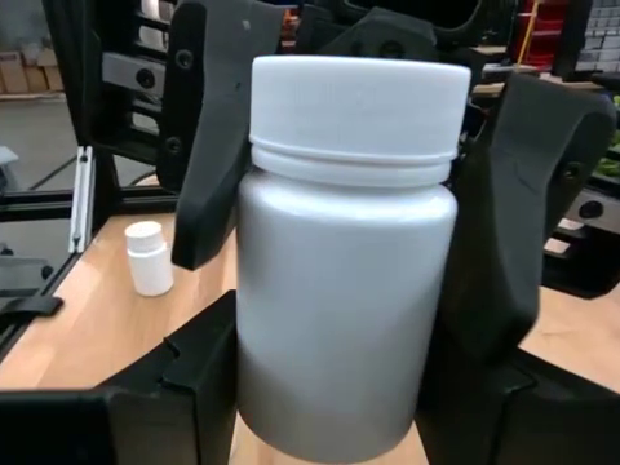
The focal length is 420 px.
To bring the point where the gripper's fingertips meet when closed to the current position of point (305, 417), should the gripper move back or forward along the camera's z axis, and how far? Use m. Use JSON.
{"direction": "back", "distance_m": 0.031}

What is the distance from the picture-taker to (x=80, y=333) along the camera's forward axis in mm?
368

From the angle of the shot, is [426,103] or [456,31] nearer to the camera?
[426,103]

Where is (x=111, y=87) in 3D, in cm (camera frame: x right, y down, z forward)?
(-6.5, -4.8, 13.2)

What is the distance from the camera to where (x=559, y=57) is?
7.441 feet

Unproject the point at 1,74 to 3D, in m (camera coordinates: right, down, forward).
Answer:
(-3.936, -2.026, 5.005)

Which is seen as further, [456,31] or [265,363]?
[456,31]

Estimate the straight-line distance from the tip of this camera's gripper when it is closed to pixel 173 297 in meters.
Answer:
0.346

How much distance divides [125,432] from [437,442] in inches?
2.50

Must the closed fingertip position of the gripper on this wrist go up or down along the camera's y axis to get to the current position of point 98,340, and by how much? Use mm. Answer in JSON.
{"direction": "down", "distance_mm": 79}

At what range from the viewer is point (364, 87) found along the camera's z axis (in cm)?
6.2

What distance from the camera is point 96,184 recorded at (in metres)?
0.555

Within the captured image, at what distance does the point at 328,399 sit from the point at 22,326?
1.356 feet

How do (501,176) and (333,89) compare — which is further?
(501,176)

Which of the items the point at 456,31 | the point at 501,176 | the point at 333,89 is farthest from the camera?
the point at 456,31

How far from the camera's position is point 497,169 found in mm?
87

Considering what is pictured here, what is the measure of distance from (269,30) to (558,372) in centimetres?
9.5

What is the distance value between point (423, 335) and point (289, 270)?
0.029 metres

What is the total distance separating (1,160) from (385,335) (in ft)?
6.509

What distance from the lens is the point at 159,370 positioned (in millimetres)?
62

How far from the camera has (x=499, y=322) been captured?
2.64 inches

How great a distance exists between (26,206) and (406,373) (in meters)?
0.679

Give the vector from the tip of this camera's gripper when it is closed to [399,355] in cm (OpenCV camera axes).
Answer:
(1.5, 0.4, -3.2)

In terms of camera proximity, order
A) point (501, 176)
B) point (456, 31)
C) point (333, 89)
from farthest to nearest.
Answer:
point (456, 31)
point (501, 176)
point (333, 89)

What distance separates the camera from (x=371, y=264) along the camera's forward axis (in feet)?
0.226

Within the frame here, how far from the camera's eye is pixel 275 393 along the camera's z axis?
0.080 meters

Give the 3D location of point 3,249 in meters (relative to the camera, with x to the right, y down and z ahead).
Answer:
(-1.577, 0.090, 2.014)
